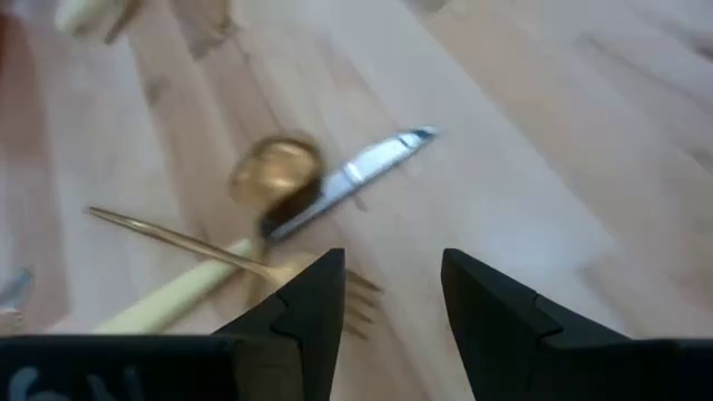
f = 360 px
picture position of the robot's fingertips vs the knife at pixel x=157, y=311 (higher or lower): Higher
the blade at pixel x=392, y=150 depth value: 18 centimetres
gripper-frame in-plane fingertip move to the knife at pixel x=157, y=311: Left 12 centimetres / down 7 centimetres
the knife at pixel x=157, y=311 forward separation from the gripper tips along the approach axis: 6 centimetres
